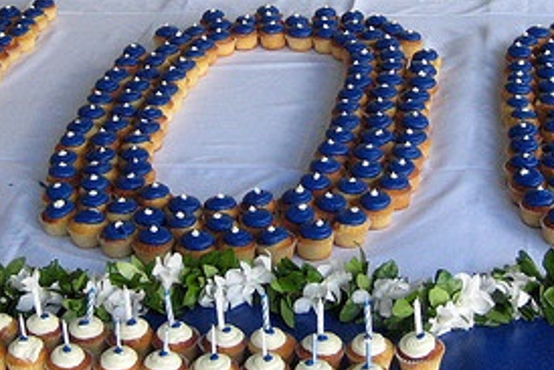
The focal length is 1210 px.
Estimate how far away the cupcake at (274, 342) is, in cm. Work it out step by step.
Edge pixels: (248, 337), (295, 347)
Actual size ~ 8.7 cm
Apparent size = sqrt((295 - 248)**2 + (347 - 337)**2) = 48 px
Depth = focal length * actual size / apparent size = 1210 * 8.7 / 48 = 219.3 cm
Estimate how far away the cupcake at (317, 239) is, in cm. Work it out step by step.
Edge pixels: (315, 219), (315, 260)
Actual size ~ 8.8 cm
Apparent size = 260 - 219 = 41 px
Depth = focal length * actual size / apparent size = 1210 * 8.8 / 41 = 259.7 cm
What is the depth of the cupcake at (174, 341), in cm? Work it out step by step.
Edge pixels: (157, 328), (198, 350)
Actual size ~ 8.5 cm
Apparent size = sqrt((198 - 157)**2 + (350 - 328)**2) = 47 px
Depth = focal length * actual size / apparent size = 1210 * 8.5 / 47 = 218.8 cm
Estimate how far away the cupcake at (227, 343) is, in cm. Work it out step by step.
Edge pixels: (204, 335), (245, 351)
Actual size ~ 8.1 cm
Apparent size = sqrt((245 - 204)**2 + (351 - 335)**2) = 44 px
Depth = focal length * actual size / apparent size = 1210 * 8.1 / 44 = 222.8 cm
